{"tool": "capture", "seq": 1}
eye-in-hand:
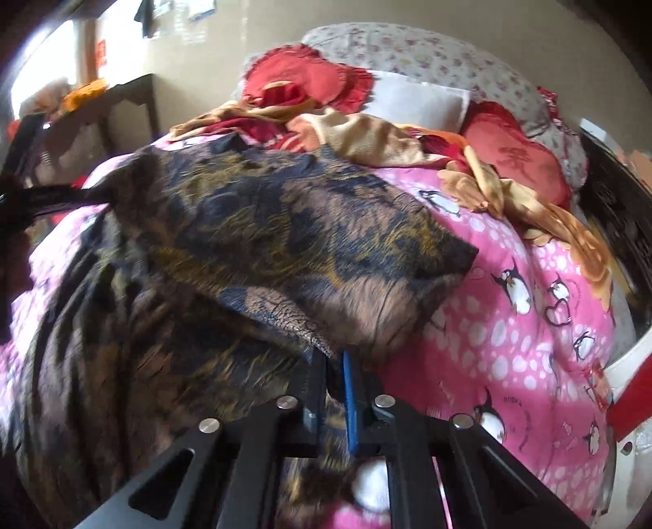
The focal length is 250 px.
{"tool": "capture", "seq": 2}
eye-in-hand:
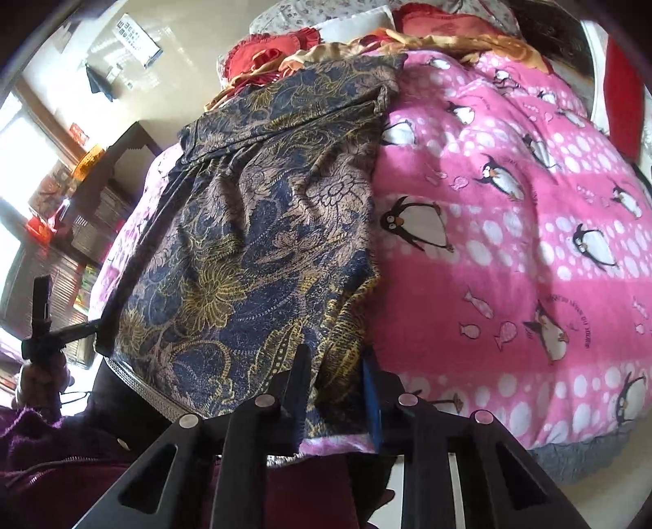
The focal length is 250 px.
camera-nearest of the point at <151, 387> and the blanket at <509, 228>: the blanket at <509, 228>
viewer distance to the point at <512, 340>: 12.4 cm
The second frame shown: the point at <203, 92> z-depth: 105.0 cm
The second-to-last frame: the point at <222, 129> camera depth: 29.7 cm
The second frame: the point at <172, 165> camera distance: 46.2 cm
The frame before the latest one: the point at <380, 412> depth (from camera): 7.2 cm
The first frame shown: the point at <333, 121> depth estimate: 27.2 cm
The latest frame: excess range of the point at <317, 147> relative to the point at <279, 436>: 19.1 cm
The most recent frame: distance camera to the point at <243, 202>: 26.6 cm
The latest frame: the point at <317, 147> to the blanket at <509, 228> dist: 21.9 cm
